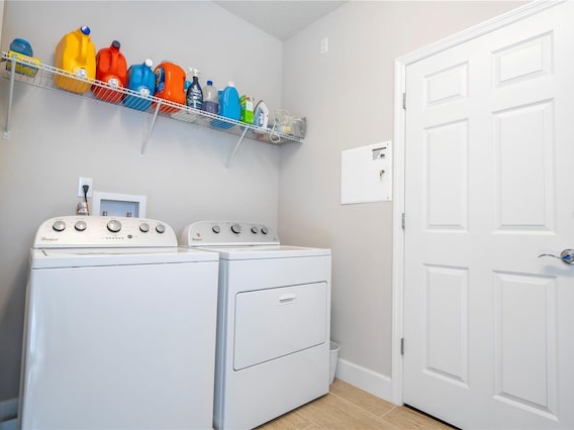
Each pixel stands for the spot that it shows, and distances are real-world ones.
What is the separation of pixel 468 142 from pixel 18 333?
8.18 ft

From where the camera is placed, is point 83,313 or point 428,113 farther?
point 428,113

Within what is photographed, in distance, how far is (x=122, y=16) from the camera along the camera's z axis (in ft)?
6.44

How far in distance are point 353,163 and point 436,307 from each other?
103cm

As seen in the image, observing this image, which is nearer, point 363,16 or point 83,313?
point 83,313

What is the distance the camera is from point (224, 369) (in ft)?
4.91

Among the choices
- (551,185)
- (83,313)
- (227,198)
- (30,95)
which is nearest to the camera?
(83,313)

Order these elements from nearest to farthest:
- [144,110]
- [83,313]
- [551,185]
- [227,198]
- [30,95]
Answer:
[83,313]
[551,185]
[30,95]
[144,110]
[227,198]

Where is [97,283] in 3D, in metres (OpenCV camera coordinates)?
(-0.69, 0.25, 1.17)

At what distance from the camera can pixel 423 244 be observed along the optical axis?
1.84 m

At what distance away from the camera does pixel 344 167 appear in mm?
2272

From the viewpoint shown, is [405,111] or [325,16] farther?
[325,16]

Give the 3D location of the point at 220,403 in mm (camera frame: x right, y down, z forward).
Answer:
(-308, 878, 1504)

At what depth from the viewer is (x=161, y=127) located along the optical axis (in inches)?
83.1

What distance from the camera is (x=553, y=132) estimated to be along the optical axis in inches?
55.8

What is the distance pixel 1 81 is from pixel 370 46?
210 cm

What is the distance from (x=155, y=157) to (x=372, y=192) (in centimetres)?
142

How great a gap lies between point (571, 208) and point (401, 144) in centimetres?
87

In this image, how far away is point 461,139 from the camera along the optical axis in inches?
67.3

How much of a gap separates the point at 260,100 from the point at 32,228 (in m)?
1.71

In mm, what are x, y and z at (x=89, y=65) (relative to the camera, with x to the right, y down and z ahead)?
(-1004, -763, 1635)

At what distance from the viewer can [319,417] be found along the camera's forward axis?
5.67ft

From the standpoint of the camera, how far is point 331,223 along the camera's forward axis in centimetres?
235
